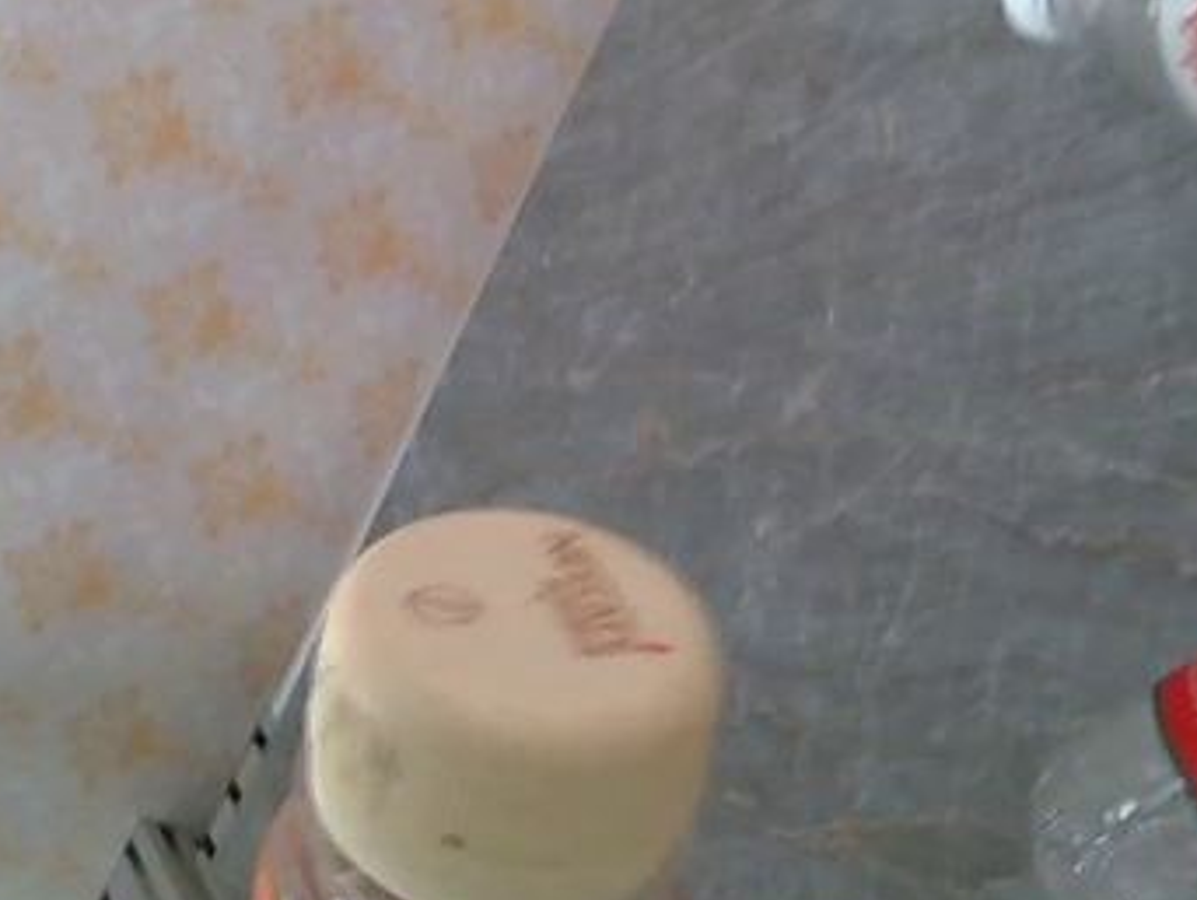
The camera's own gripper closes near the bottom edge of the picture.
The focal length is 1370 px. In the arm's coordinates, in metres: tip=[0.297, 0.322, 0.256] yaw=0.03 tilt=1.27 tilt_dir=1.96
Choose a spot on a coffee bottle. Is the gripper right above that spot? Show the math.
Coffee bottle: pixel (495, 877)
Where the gripper would land: right of the image
Gap right in the image ≈ -0.013 m
Gap up in the image ≈ 0.004 m
Image right, in the arm's axes = (cos(yaw), sin(yaw)) = (cos(0.03), sin(0.03)) = (1.000, 0.030)
Image up, in the arm's axes = (-sin(yaw), cos(yaw)) = (-0.030, 1.000)
Move = gap right × image right + gap up × image up = -0.013 × (1.000, 0.030) + 0.004 × (-0.030, 1.000) = (-0.013, 0.004) m
New position = tip + move = (0.297, 0.322) + (-0.013, 0.004) = (0.284, 0.326) m
Length of the move = √((-0.013)² + 0.004²) = 0.014 m
Lined up (within 0.02 m)? 0.014 < 0.02, so yes
